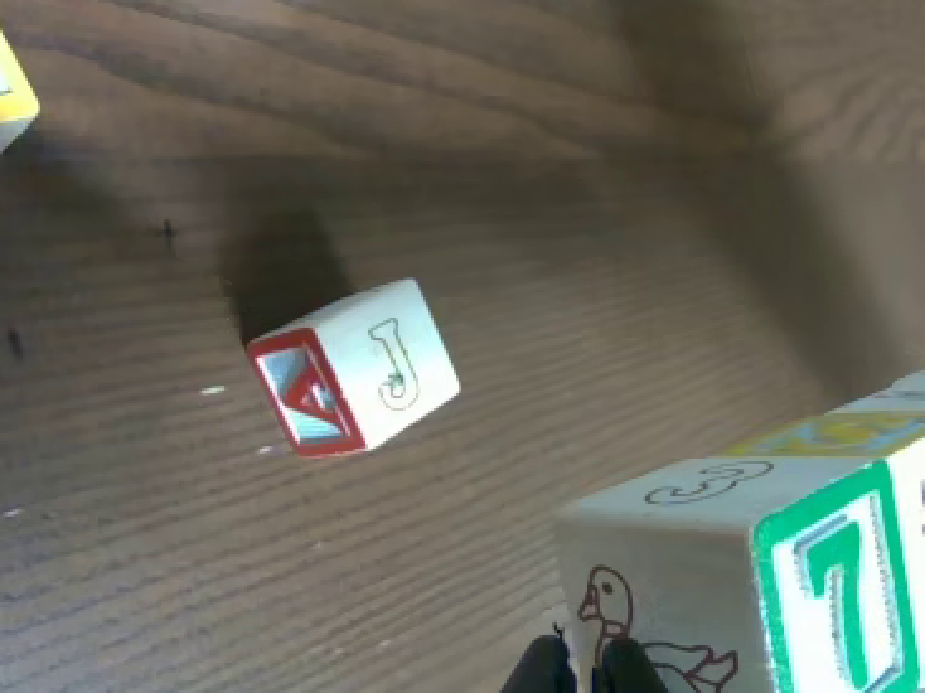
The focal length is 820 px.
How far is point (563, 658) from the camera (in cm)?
8.7
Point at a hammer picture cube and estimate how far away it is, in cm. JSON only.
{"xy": [356, 366], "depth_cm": 17.4}
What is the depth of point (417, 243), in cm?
23.0
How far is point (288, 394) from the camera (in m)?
0.184
